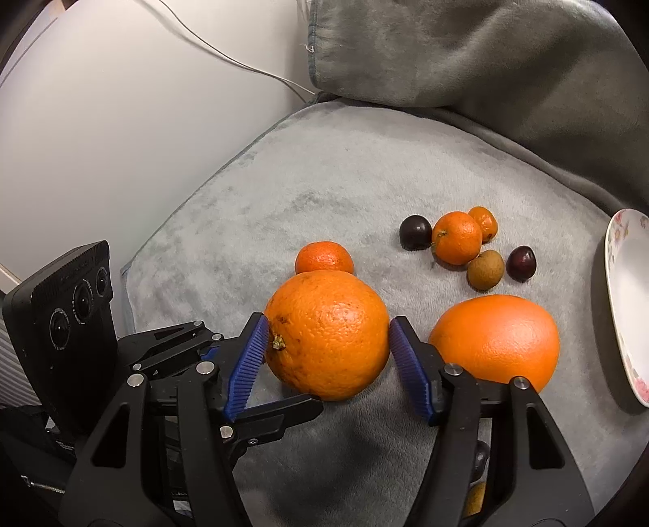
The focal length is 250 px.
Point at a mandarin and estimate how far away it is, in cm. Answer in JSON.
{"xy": [323, 258], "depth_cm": 16.1}
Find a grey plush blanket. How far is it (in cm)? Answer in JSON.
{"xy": [325, 183], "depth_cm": 24.5}
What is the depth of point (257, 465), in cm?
12.0
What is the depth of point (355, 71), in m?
0.27
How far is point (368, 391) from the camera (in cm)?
13.5
